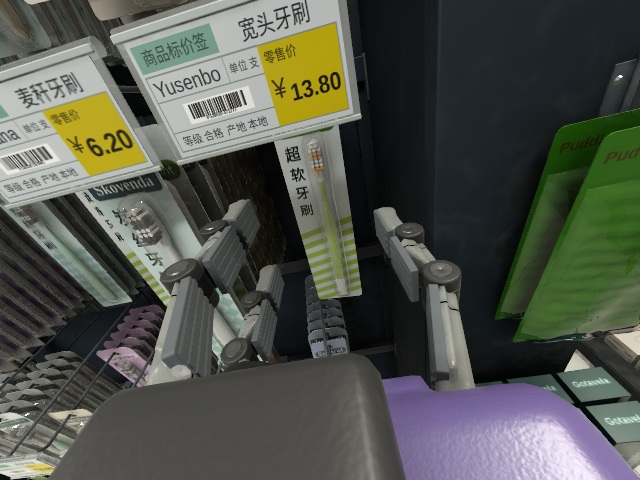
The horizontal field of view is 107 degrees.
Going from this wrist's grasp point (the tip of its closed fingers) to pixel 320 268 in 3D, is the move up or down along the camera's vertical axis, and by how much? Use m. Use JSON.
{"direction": "down", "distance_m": 0.030}

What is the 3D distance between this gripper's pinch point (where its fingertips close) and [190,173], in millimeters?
128

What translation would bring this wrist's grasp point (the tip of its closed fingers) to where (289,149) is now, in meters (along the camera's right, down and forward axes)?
(-0.029, -0.087, 0.061)

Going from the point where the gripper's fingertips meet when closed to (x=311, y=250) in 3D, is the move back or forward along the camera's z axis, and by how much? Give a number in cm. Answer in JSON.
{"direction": "forward", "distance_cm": 12.4}

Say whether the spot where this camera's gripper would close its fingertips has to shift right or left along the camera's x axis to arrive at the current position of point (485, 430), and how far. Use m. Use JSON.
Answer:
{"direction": "right", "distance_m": 0.021}

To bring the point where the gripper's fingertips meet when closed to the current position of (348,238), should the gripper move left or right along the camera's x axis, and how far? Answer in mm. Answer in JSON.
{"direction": "right", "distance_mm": 31}

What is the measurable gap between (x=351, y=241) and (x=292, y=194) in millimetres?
84

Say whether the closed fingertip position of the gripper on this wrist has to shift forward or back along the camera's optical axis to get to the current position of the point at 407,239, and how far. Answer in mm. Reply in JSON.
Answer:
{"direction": "back", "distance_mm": 30}

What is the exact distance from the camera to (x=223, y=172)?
10.03 inches

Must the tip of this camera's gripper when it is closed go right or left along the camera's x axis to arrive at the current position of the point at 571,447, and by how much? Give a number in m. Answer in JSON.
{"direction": "right", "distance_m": 0.030}

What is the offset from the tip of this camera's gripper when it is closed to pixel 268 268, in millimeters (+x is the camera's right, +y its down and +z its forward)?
(-39, 16, 22)

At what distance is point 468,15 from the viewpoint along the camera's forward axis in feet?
0.458

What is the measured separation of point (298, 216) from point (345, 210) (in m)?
0.050

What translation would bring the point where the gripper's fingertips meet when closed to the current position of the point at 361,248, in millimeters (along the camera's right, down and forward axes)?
(85, 13, 344)

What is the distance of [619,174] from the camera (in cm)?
13.6

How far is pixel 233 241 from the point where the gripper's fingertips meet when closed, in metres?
0.056

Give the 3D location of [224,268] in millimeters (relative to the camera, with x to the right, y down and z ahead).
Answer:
(-43, 13, 108)

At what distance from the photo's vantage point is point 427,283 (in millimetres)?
99

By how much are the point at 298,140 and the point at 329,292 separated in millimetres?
192

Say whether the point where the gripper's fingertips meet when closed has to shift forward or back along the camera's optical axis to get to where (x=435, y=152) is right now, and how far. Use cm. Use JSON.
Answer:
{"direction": "forward", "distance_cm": 2.7}
